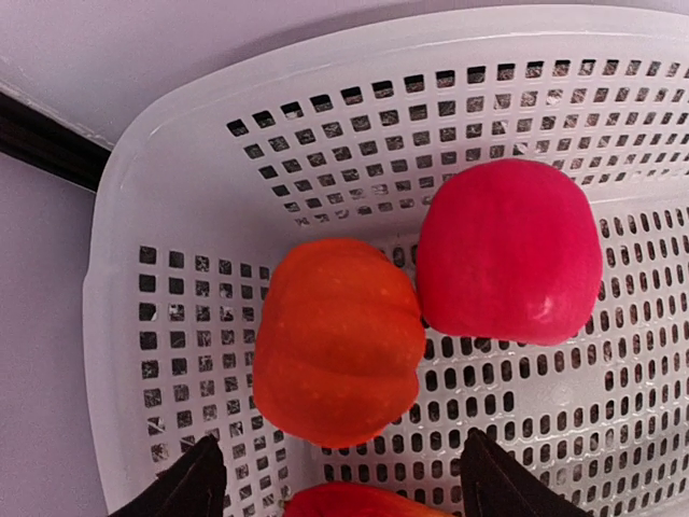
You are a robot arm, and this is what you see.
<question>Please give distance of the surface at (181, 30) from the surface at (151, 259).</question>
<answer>Roughly 13.9 cm.</answer>
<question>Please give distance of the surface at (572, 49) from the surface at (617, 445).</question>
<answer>Roughly 18.7 cm.</answer>
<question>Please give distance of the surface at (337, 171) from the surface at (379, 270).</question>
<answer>Roughly 5.0 cm.</answer>
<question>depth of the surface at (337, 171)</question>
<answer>14.9 cm or so.</answer>
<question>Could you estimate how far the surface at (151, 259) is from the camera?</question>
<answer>Maybe 12.7 cm.</answer>
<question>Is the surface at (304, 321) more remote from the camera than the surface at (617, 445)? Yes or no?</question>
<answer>no</answer>
